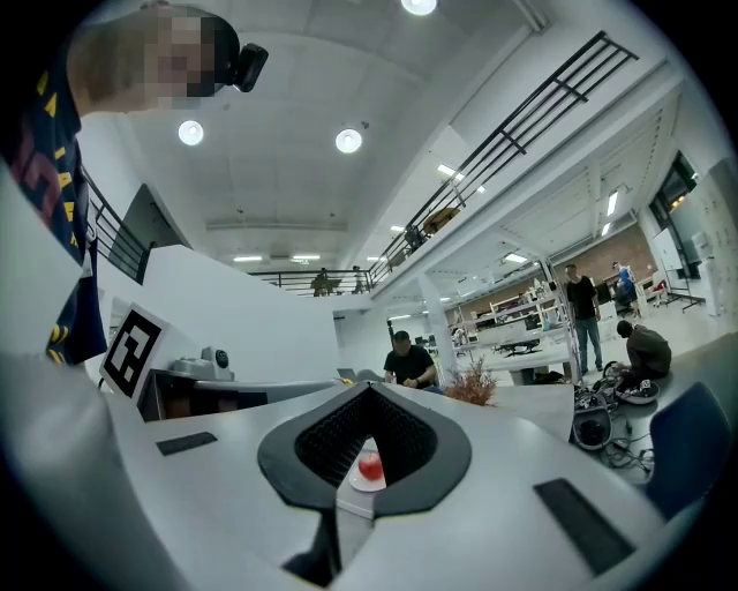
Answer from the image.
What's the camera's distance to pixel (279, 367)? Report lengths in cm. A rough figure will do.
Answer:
272 cm
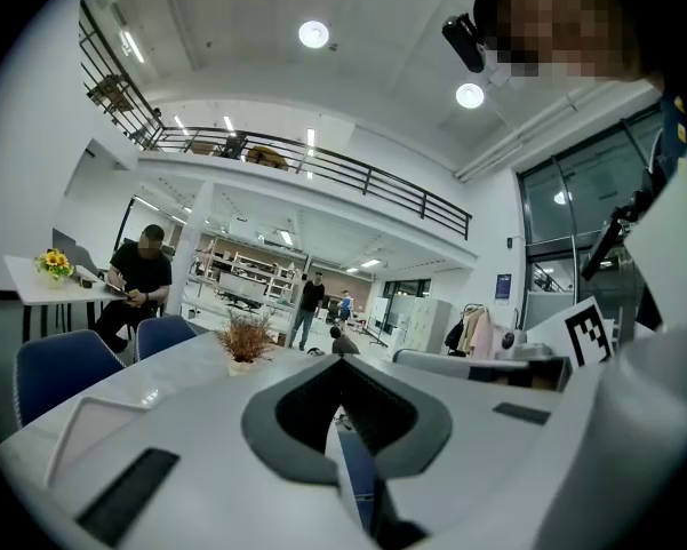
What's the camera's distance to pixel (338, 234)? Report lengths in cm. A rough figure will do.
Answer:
417 cm
